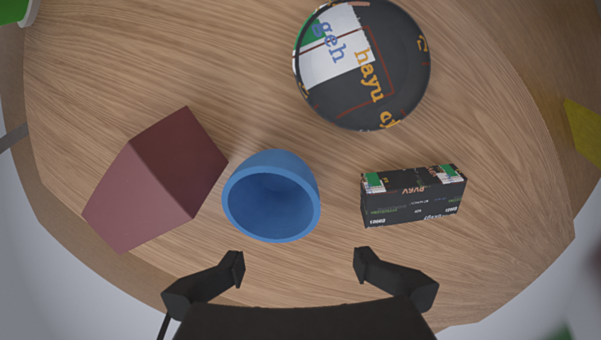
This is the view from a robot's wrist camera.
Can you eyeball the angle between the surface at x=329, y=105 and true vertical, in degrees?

~58°

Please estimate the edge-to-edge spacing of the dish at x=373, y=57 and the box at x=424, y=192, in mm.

~46 millimeters

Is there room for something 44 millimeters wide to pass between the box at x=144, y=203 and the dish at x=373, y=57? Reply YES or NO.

YES

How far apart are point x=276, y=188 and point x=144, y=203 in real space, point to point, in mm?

~116 millimeters

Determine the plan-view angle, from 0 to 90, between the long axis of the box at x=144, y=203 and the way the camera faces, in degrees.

~55°

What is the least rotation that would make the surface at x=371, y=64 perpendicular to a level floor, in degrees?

~90°

